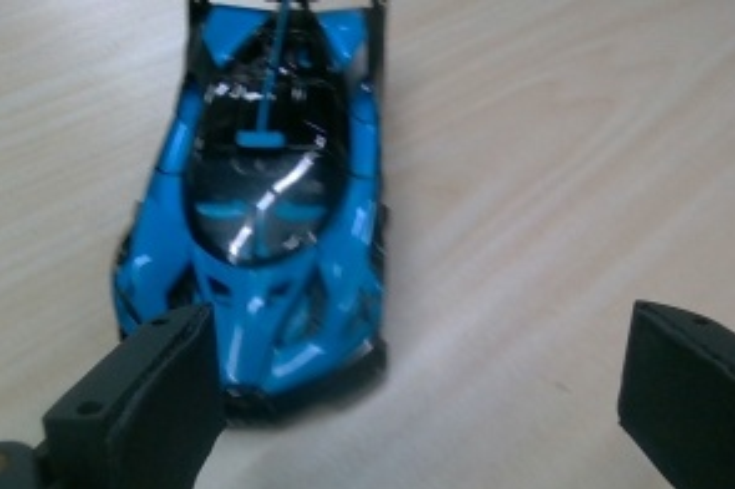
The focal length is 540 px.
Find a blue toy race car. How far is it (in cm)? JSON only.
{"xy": [255, 240], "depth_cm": 14.1}
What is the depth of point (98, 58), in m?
0.209
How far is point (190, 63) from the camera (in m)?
0.168
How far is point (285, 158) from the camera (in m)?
0.150
